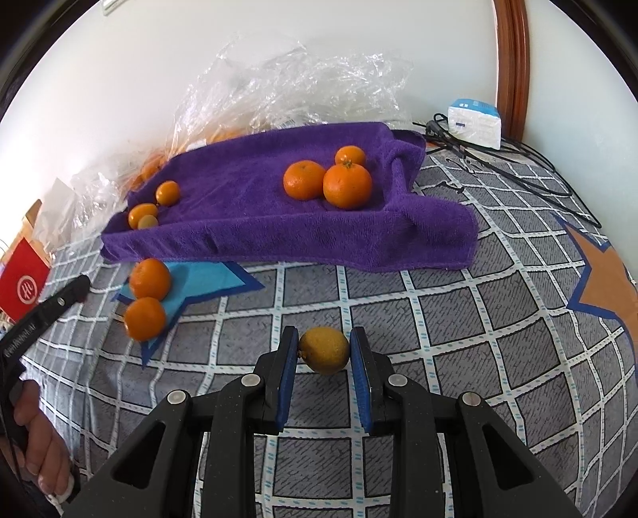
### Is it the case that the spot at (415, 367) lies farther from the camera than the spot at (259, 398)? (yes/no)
yes

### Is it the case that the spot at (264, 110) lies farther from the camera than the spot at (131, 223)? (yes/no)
yes

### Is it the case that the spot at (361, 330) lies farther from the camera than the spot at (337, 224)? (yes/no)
no

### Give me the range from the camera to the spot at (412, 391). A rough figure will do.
7 cm

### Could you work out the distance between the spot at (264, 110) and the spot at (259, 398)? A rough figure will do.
43 cm

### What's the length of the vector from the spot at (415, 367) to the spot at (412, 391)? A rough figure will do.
5 cm

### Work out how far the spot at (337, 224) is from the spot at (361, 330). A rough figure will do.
7 cm

